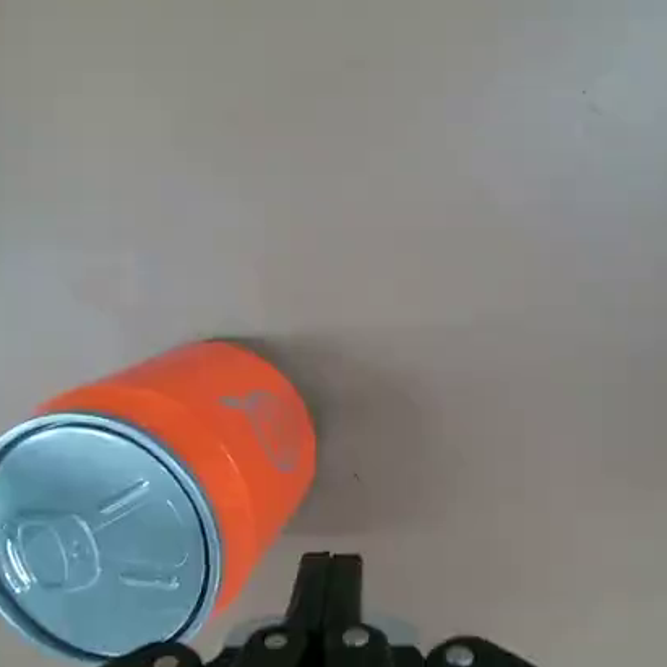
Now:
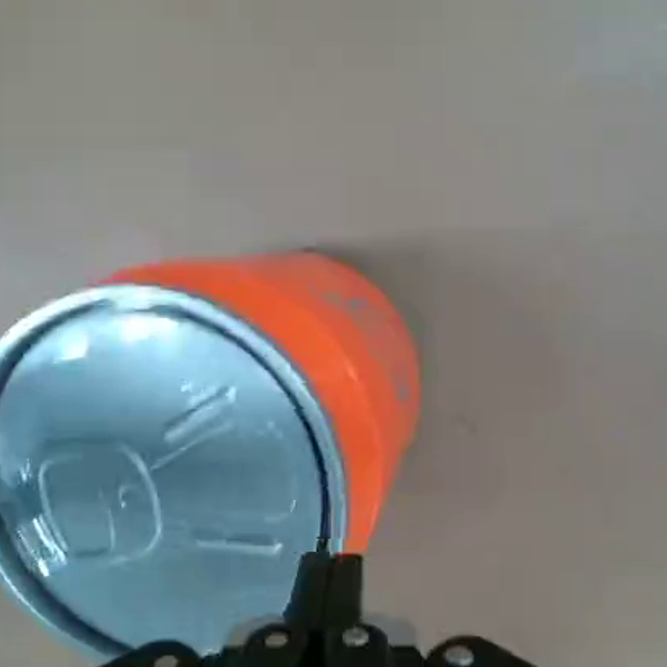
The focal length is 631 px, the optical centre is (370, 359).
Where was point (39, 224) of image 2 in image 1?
[19, 308]
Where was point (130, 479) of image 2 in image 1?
[79, 537]
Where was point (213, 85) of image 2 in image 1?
[156, 208]
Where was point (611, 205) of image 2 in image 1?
[458, 313]
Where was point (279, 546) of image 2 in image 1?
[177, 584]
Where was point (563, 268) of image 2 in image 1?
[424, 359]
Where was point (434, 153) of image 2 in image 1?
[325, 268]
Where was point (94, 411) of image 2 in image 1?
[54, 493]
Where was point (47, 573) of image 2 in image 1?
[21, 597]
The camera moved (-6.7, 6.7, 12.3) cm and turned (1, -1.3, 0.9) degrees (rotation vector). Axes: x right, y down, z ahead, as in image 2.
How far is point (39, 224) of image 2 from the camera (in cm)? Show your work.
Match in image 1: (19, 308)
Lens distortion: small
Without the rotation = (19, 308) rotated by (-1, 1.3, -0.9) degrees = (37, 325)
Shift in y = 325 - 224 = 101 px
Pixels from centre = 325 - 359 = -34 px
Depth = (focal length · move down - pixels from centre · move ahead) / shift = (631 · 6.7 - (-34) · 12.3) / 101 = (4227.7 - (-418.2)) / 101 = 4645.9 / 101 = 46.0 cm
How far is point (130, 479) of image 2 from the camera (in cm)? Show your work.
Match in image 1: (79, 537)
Lens distortion: small
Without the rotation = (79, 537) rotated by (-1, 1.3, -0.9) degrees = (98, 552)
Shift in y = 552 - 479 = 73 px
Pixels from centre = 552 - 359 = 193 px
Depth = (focal length · move down - pixels from centre · move ahead) / shift = (631 · 6.7 - 193 · 12.3) / 73 = (4227.7 - 2373.9) / 73 = 1853.8 / 73 = 25.4 cm
